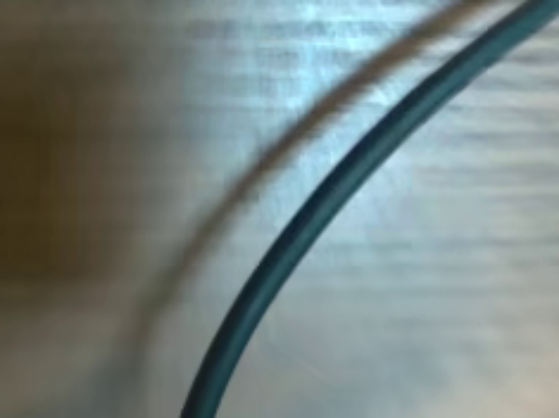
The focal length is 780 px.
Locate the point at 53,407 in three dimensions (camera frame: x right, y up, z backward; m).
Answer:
(-0.035, -0.031, -0.116)

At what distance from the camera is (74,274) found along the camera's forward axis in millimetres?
114

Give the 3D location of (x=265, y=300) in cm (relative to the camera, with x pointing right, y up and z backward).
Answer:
(-0.3, -1.4, -11.9)

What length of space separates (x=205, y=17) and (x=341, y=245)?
1.57 inches

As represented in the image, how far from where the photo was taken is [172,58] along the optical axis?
0.11 metres

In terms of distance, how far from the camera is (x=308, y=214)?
0.12 m

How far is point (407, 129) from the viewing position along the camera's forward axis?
0.12 metres

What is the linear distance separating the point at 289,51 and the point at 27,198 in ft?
0.15

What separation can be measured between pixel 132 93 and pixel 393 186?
0.137 feet

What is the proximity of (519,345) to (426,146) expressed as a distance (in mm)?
36

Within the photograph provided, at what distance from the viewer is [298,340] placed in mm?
121

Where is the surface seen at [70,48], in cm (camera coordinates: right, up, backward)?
(-3.1, 2.3, -11.1)

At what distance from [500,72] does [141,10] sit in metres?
0.05

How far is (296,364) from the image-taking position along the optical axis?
122 mm

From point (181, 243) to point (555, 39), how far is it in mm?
64

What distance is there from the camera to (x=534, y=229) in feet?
0.41

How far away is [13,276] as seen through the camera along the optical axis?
0.370 feet

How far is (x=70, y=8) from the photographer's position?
110 millimetres
